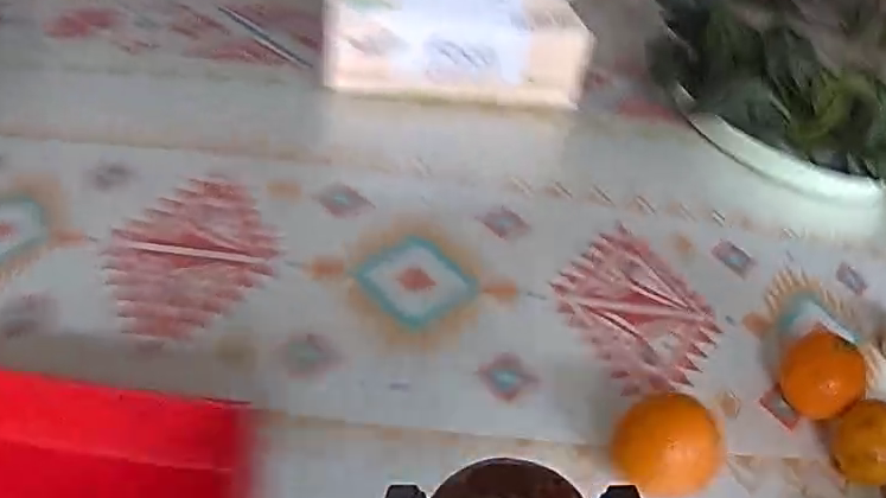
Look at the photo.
Q: To be horizontally centred in the wrist-camera photo, does the orange seen at column 664, row 446 need to move right or left? Answer in JSON.
A: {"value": "left"}
Q: Looking at the gripper camera image, is the orange seen at column 664, row 446 narrower than 2 cm? Answer in JSON.
A: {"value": false}
